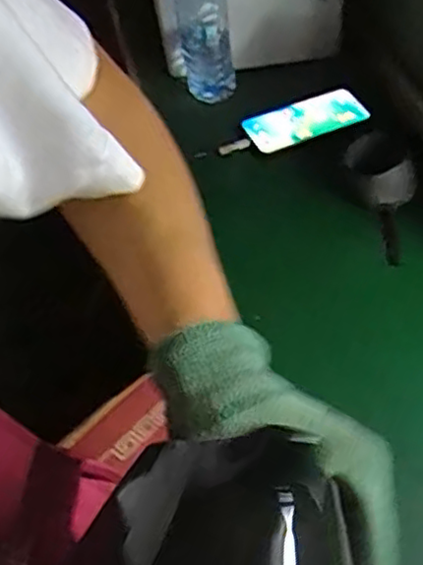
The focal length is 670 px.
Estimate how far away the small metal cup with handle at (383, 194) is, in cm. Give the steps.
Edge pixels: (346, 148), (400, 260)
Physical size ≈ 14.2 cm
Size in pixels = √((400 - 346)² + (260 - 148)²) = 124 px
Depth = focal length · physical size / size in pixels = 670 · 14.2 / 124 = 76.7 cm
